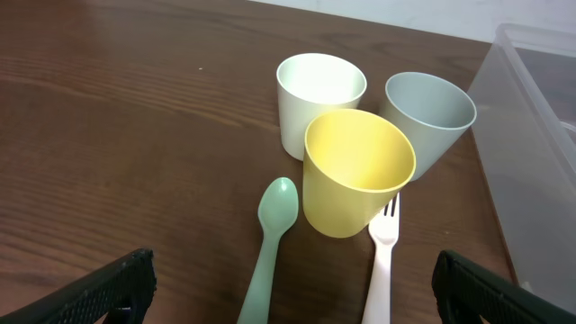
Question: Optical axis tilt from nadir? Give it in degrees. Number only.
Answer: 42

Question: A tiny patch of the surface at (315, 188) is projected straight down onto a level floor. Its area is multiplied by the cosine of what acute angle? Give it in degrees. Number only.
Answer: 82

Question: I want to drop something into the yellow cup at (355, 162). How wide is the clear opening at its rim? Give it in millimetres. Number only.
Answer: 71

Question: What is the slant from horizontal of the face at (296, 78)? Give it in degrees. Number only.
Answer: 78

